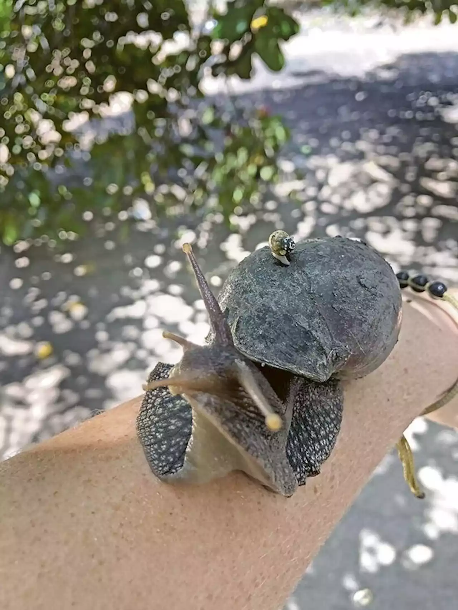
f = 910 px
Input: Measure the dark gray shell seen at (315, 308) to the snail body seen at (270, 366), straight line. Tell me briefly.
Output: 0.9 inches or so.
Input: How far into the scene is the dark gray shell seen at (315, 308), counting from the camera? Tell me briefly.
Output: Roughly 10.8 inches from the viewpoint.
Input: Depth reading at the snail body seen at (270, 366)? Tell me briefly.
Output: The snail body seen at (270, 366) sits about 10.5 inches away.
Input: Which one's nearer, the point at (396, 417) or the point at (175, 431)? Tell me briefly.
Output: The point at (175, 431) is nearer the lens.
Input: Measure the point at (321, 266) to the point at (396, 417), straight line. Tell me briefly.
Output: About 3.1 inches, straight-line.
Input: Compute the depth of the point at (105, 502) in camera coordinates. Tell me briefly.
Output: Its depth is about 10.5 inches.
